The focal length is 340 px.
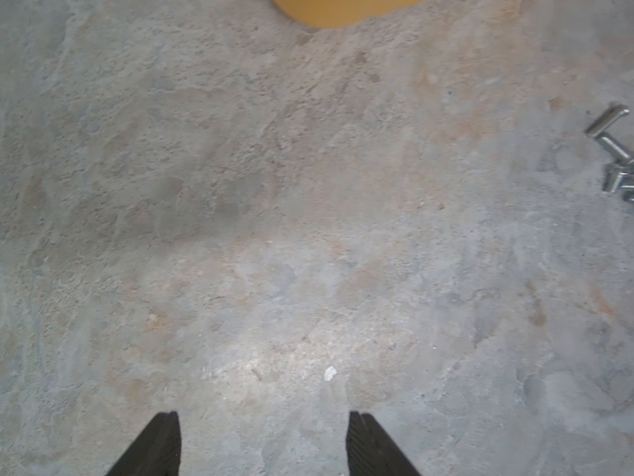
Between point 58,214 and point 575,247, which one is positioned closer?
point 58,214

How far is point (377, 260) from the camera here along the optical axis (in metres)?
0.210

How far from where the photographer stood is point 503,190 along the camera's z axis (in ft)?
0.722

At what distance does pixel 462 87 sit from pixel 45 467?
32.4cm

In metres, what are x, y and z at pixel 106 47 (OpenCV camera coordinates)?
(-0.114, -0.096, 0.166)

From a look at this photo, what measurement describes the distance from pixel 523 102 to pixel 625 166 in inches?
2.76

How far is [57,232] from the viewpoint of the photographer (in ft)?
0.561

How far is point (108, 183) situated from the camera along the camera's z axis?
17.4cm

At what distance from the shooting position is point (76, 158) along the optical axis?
169 millimetres

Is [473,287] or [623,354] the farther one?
[623,354]

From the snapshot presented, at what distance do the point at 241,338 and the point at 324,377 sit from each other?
5.6 cm

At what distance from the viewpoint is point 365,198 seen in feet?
0.669

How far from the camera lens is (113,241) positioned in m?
0.178

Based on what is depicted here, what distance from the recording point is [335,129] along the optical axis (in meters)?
0.196

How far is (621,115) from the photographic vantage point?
22.2 centimetres

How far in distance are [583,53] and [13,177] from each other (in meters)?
0.330

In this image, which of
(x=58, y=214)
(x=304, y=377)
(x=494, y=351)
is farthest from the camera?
(x=494, y=351)

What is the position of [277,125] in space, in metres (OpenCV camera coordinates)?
(-0.024, -0.059, 0.189)

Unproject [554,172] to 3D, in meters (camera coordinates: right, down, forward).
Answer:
(0.139, -0.037, 0.225)

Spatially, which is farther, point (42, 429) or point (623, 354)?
point (623, 354)

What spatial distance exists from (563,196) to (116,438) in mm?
303

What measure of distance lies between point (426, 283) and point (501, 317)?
53mm

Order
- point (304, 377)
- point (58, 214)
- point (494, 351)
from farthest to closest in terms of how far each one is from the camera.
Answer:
1. point (494, 351)
2. point (304, 377)
3. point (58, 214)
